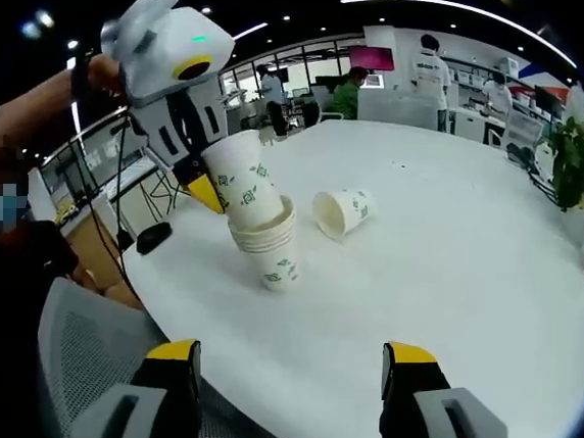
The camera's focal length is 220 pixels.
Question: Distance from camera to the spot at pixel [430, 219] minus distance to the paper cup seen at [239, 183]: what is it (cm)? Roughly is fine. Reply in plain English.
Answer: How much farther the spot at pixel [430, 219] is than the paper cup seen at [239, 183] from the camera: 14 centimeters.

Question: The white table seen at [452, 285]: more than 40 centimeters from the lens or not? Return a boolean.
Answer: false

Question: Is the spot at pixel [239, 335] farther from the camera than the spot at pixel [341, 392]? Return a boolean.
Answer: true

